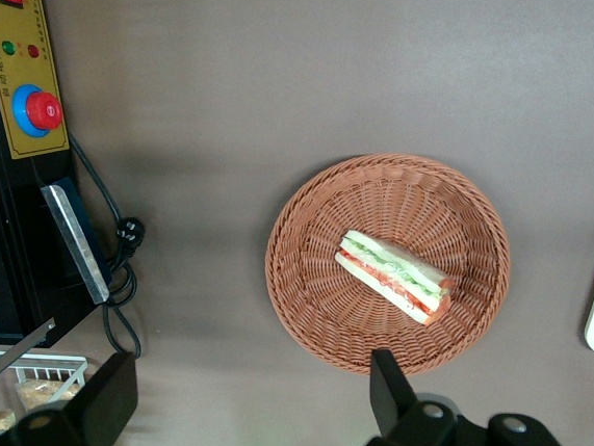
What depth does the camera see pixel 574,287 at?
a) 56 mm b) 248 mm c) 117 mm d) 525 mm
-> d) 525 mm
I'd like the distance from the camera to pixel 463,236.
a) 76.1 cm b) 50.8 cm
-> b) 50.8 cm
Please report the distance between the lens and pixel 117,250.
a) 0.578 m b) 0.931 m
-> a) 0.578 m
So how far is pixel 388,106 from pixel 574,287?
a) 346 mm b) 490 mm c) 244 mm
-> a) 346 mm
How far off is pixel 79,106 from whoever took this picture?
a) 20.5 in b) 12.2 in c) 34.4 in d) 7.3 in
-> a) 20.5 in
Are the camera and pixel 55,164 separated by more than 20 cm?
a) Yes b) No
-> a) Yes
